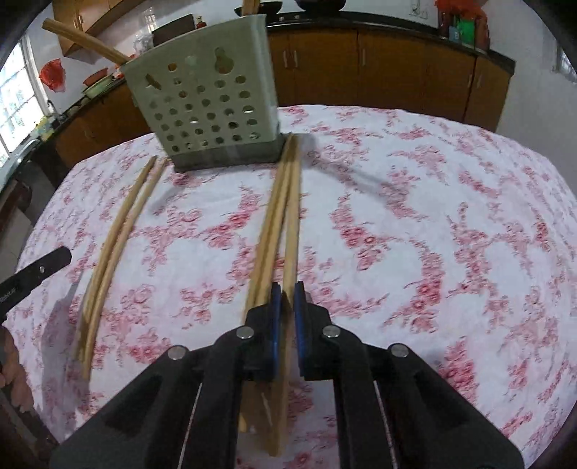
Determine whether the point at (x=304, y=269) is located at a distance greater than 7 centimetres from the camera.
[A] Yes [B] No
[A]
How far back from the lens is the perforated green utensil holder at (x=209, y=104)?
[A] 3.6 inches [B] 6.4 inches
[B]
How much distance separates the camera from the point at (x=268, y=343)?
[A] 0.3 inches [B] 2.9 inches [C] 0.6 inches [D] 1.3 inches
[B]
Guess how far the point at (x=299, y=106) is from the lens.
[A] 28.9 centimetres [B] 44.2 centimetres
[A]
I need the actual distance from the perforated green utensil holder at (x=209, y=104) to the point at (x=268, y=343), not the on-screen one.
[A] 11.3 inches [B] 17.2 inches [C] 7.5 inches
[C]
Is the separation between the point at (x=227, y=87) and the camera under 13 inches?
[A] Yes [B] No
[A]
